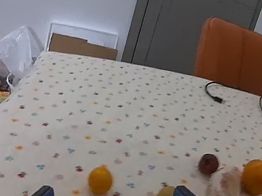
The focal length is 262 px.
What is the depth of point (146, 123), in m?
0.365
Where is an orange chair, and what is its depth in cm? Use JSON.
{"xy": [244, 59], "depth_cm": 78.4}
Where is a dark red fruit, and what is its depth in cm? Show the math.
Pixel: (208, 163)
Opposite edges: (199, 173), (216, 156)
Size in the image = sqrt((216 - 199)**2 + (173 - 156)**2) = 24 px
Real size ~ 2.8 cm
Depth = focal length * real size / size in the image = 262 * 2.8 / 24 = 30.6 cm
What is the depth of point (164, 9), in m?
1.596
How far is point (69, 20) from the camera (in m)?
1.631
